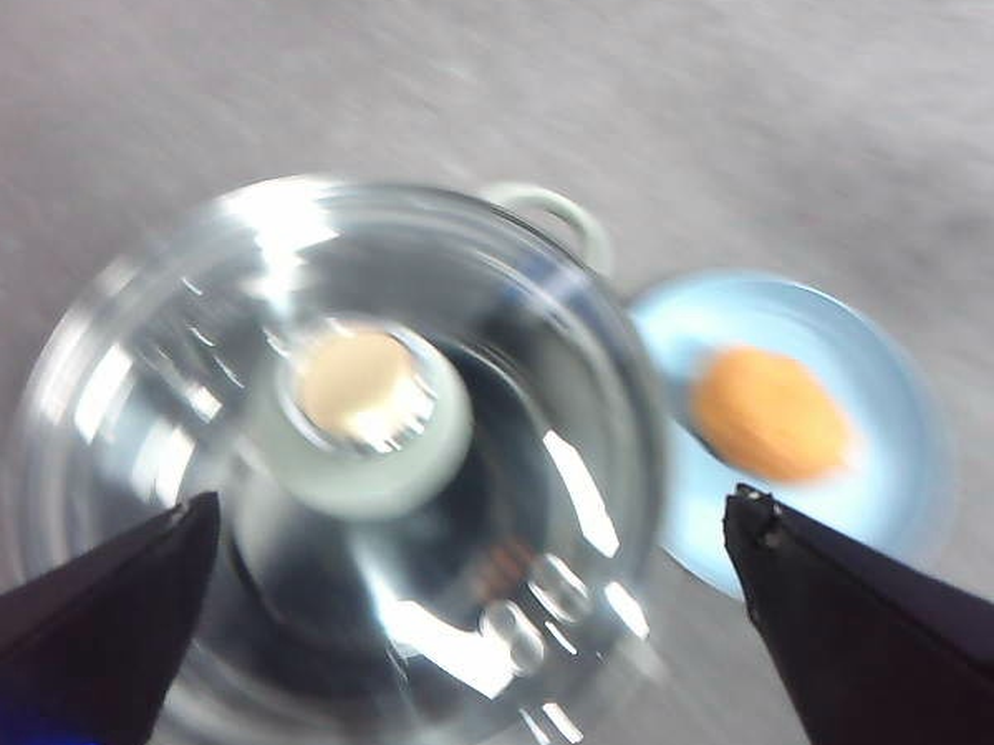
Q: If the left and right halves of the photo were swapped, would the orange-brown oval potato end up in the left half?
A: yes
Q: Would panning the wrist camera slightly right bring the orange-brown oval potato nearer the image centre?
A: yes
